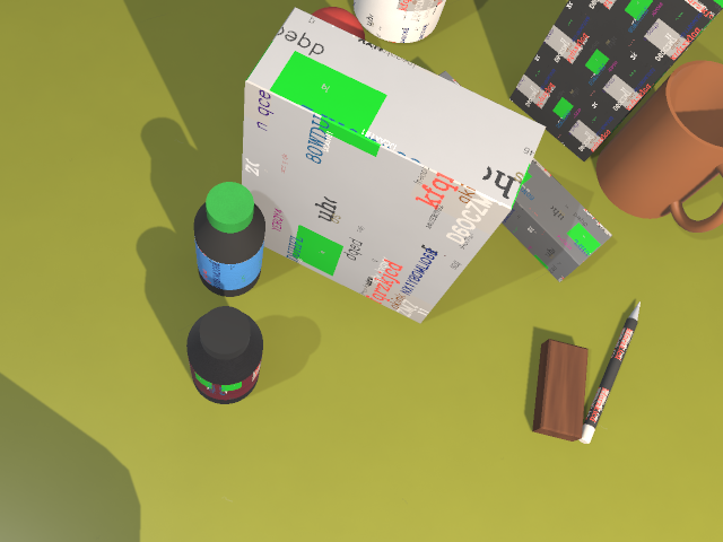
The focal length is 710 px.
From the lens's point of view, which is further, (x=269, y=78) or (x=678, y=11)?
(x=678, y=11)

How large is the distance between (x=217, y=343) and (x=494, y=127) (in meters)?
0.201

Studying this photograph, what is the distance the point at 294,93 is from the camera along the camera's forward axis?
38.0 centimetres

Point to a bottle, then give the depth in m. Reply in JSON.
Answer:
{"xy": [229, 239], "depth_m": 0.457}

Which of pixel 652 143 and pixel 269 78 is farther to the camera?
pixel 652 143

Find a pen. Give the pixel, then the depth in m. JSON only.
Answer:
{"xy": [609, 376], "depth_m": 0.555}

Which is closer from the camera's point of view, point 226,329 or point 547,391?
point 226,329

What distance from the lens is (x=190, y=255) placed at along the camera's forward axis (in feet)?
1.779

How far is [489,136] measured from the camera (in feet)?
1.284

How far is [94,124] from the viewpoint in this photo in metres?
0.570

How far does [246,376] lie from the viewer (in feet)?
1.478

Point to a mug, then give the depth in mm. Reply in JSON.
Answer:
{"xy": [677, 158], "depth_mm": 549}

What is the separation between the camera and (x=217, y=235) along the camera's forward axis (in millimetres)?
456

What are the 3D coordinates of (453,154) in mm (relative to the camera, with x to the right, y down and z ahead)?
(49, -62, 383)

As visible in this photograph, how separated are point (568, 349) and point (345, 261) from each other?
184mm

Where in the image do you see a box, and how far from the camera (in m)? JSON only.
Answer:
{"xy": [376, 164], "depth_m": 0.393}

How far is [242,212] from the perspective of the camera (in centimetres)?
44.5

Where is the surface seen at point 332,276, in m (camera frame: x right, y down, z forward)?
(-0.022, 0.004, 0.547)

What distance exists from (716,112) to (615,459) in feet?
0.957

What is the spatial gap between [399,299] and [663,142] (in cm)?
23.4

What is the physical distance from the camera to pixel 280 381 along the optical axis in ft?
1.699
